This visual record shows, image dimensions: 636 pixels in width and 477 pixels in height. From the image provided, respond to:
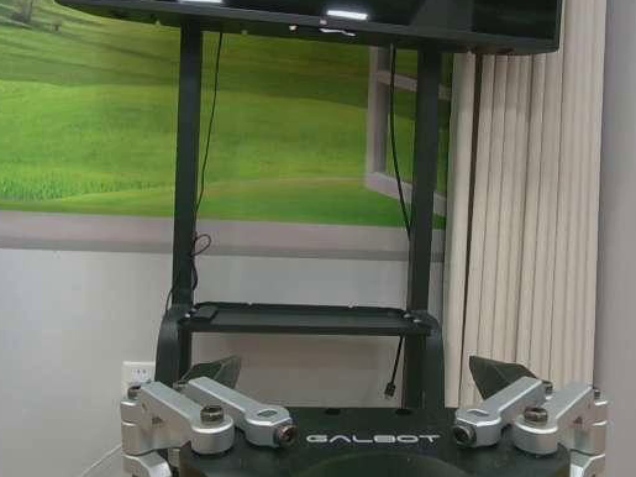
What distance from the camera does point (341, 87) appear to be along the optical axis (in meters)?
1.199

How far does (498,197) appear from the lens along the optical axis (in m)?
1.109

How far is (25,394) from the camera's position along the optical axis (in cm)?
111.9

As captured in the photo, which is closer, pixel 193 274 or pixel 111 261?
pixel 193 274

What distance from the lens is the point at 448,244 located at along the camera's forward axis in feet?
3.798

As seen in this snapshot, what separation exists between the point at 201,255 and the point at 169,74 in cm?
42.8

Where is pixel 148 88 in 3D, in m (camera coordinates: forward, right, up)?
(1.141, -0.392, 0.348)

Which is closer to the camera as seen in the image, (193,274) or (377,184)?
(193,274)

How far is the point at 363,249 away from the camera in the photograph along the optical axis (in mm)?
1217

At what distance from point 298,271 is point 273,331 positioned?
1.063 ft

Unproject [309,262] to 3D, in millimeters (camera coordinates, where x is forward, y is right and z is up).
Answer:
(1199, -21, -60)

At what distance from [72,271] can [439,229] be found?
35.08 inches

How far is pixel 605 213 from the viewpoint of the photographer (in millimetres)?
1157

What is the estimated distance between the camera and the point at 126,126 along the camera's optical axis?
3.726ft

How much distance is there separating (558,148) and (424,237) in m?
0.390

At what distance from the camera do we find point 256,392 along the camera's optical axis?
1185 millimetres

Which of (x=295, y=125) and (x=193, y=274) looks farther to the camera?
(x=295, y=125)

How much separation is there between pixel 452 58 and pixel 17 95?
101.4 cm

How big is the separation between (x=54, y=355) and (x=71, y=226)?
0.990 ft

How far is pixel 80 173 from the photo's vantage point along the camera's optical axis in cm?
112.5

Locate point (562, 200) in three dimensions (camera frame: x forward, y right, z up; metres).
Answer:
(1.125, 0.578, 0.089)
